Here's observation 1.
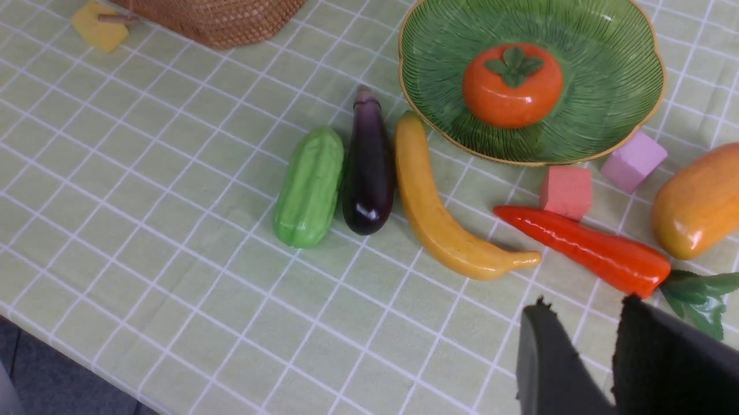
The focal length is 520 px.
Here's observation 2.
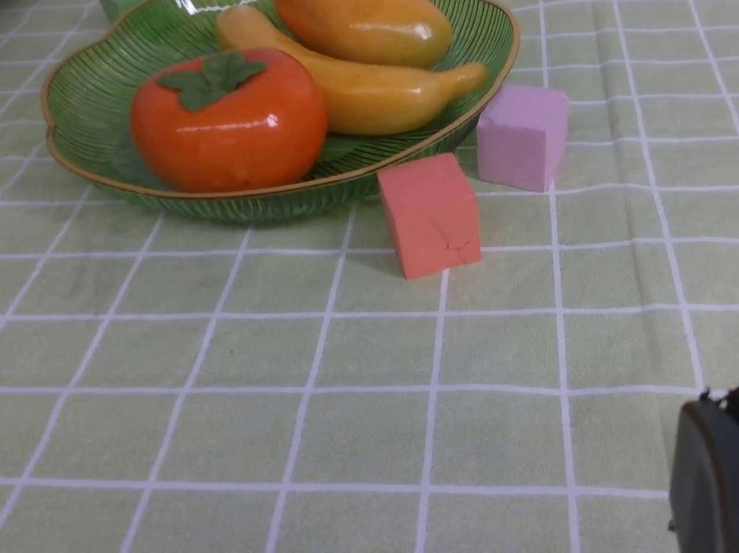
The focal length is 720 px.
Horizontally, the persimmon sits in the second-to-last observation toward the right.
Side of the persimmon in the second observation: left.
